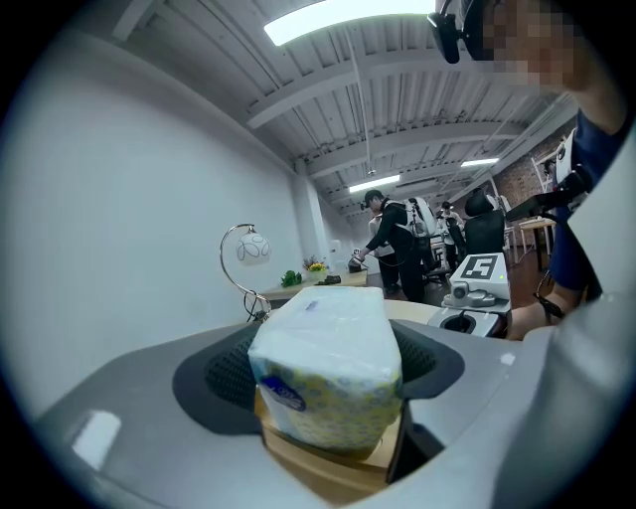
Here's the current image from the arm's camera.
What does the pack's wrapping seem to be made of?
Thin, glossy plastic

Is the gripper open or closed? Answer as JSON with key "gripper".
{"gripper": "open"}

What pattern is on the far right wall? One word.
Brick

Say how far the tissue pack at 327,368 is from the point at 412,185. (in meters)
5.56

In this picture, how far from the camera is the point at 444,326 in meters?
0.16

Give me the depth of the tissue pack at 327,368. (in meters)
0.05

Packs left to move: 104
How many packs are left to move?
104 packs

